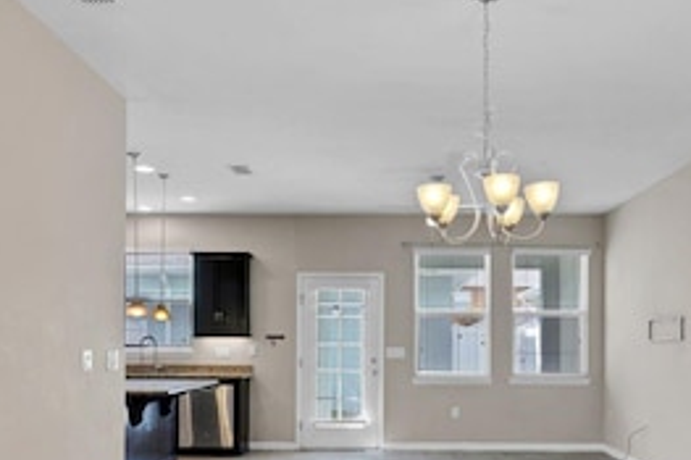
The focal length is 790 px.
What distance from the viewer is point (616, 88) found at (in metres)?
4.54

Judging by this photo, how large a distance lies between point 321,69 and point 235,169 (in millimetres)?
2518

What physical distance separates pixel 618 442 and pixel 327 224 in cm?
395

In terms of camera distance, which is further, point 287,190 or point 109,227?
point 287,190

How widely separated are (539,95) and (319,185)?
298 centimetres

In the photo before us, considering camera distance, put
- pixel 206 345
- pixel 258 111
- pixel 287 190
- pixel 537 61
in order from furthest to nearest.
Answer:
pixel 206 345
pixel 287 190
pixel 258 111
pixel 537 61

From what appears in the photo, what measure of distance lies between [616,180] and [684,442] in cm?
234

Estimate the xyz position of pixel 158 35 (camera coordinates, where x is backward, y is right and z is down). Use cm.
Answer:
(-390, -87, -89)

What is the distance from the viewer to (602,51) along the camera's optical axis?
13.1 ft

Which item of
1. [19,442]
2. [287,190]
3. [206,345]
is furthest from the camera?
[206,345]

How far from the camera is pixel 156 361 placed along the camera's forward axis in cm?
895

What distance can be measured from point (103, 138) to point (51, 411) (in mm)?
1585

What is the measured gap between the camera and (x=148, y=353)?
29.6 feet

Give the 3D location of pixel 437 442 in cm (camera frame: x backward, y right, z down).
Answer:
(-852, 104, 240)

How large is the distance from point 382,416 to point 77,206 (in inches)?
211

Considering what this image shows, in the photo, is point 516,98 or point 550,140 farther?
point 550,140

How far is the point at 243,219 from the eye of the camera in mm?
9092

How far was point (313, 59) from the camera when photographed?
13.7 feet

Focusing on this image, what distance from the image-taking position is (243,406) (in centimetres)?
852

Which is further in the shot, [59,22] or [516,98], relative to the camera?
[516,98]

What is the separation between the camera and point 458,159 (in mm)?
6145

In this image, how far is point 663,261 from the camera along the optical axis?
6.77 meters

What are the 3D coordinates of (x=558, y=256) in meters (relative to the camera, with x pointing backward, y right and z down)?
(-8.83, 2.42, 0.33)
